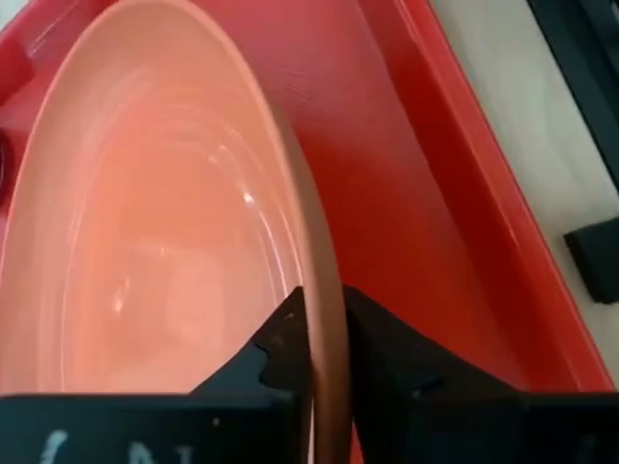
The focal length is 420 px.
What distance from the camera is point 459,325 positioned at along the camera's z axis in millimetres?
157

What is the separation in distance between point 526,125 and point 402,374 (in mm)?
123

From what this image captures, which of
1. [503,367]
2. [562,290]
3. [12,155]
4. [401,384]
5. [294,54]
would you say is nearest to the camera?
[401,384]

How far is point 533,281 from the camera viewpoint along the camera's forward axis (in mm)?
130

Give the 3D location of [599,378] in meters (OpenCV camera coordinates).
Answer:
(0.083, 0.042, 0.124)

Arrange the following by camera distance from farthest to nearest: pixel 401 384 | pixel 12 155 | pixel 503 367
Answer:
pixel 12 155 > pixel 503 367 > pixel 401 384

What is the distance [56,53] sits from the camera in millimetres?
249

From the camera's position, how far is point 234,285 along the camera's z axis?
14.1cm

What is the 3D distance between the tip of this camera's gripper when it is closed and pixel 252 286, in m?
0.03

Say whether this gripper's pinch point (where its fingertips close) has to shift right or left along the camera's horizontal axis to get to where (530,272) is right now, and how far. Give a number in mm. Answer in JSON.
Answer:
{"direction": "right", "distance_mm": 63}

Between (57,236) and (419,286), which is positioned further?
(57,236)

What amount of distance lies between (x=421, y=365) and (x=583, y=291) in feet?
0.35

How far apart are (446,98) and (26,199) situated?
0.19m

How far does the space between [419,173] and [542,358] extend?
3.00 inches

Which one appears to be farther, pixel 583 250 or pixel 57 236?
pixel 57 236

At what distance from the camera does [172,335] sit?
0.16m

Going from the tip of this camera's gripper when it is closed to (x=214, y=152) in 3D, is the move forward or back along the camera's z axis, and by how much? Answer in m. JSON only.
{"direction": "forward", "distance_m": 0.030}

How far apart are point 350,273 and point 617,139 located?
0.335ft

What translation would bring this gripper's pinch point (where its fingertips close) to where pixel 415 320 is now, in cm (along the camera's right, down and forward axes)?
(3.7, 1.4, 5.3)

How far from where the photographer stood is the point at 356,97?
176mm

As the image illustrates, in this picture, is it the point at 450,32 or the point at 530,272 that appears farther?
the point at 450,32

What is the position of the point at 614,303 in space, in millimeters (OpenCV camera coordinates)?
(99, 23, 139)

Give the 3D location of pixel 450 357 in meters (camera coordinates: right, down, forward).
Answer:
(0.023, 0.020, 0.068)

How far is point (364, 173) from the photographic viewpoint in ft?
0.57

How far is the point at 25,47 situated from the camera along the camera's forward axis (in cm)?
24.5

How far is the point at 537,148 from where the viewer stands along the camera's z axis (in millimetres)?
150

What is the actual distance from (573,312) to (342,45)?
132 mm
